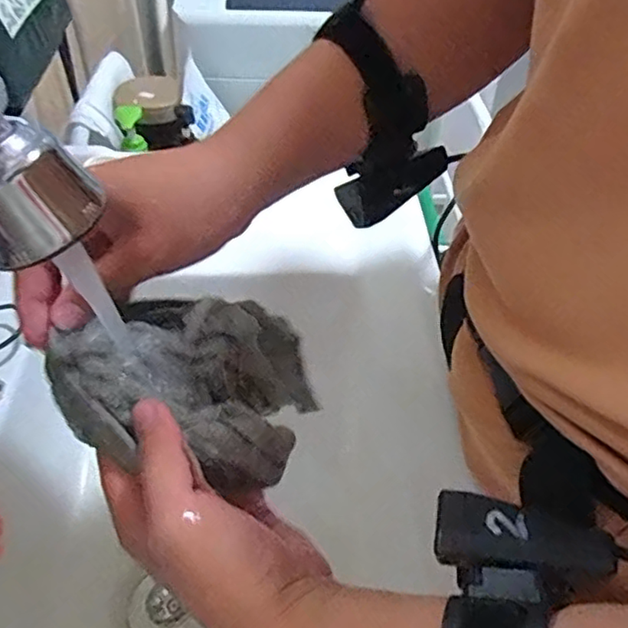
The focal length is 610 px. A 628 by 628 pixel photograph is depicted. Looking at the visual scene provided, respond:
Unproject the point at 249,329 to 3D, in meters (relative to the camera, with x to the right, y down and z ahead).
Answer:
(-0.034, 0.008, 0.320)

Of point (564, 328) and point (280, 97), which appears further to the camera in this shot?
point (280, 97)

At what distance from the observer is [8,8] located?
1.855ft

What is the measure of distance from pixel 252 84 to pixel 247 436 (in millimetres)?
819

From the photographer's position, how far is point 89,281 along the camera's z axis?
0.929 ft

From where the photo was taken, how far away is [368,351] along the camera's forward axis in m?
0.564

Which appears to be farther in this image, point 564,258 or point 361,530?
point 361,530

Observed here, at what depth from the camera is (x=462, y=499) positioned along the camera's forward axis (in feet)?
0.870

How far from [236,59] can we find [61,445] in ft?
2.232

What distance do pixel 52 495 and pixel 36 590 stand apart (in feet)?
0.229

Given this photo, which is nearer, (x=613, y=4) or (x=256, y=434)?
(x=613, y=4)

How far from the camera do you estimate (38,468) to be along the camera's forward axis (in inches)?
19.14

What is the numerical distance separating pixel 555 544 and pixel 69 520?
38.8 cm

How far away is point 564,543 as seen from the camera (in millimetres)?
244

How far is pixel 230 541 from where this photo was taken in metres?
0.242

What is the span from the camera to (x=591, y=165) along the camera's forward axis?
8.35 inches

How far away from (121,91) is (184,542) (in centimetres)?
70.5

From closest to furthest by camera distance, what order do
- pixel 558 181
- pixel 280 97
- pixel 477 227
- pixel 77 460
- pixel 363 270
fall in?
pixel 558 181, pixel 477 227, pixel 280 97, pixel 77 460, pixel 363 270

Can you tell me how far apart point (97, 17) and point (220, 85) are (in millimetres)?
394

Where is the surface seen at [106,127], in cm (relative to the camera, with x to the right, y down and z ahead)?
(-25.2, -22.7, 74.5)

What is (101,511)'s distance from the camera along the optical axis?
19.89 inches

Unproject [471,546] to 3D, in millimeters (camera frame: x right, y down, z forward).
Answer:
(65, 96, 253)

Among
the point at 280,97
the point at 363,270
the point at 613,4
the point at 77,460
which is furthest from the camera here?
the point at 363,270
